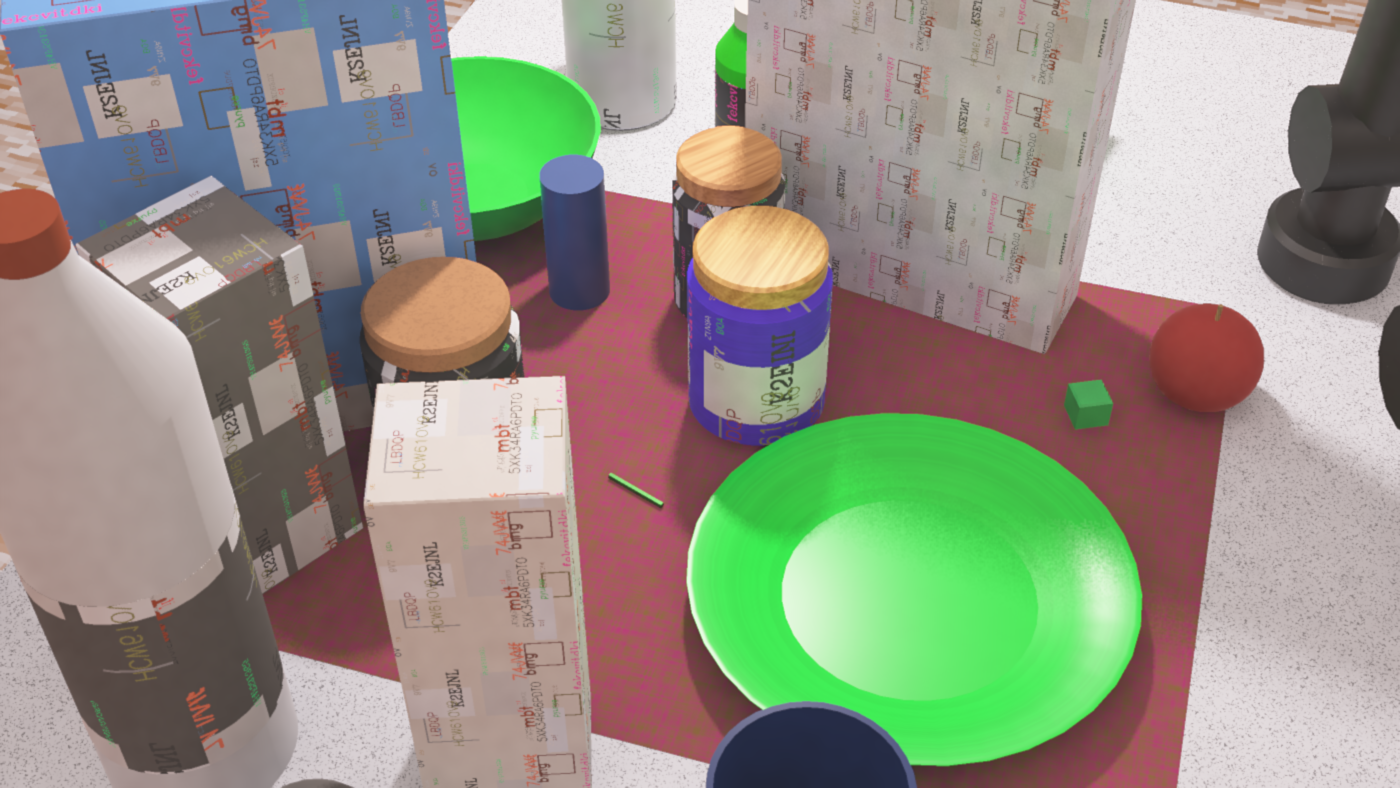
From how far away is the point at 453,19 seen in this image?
2.600m

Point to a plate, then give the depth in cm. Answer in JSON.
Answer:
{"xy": [917, 584], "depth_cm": 85.7}

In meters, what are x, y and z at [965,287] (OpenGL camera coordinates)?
(0.152, 0.061, -0.978)

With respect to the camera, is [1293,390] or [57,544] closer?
[57,544]

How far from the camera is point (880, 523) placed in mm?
886

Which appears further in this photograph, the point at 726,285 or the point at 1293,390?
the point at 1293,390

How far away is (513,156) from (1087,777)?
0.554m

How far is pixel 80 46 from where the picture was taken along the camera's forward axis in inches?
29.30

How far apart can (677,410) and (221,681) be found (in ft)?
1.058

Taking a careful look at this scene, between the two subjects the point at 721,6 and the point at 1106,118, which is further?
the point at 721,6

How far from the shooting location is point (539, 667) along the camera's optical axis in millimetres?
690

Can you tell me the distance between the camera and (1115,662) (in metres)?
0.802

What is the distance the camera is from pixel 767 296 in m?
0.853

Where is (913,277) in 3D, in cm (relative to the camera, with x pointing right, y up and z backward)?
(12.4, 6.8, -99.2)

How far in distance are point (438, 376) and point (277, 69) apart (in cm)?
16.2

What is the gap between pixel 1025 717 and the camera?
30.94 inches

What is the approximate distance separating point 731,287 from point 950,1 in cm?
18.2

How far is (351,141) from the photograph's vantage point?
0.813 meters

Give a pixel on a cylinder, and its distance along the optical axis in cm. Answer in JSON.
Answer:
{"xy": [575, 231], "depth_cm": 97.0}
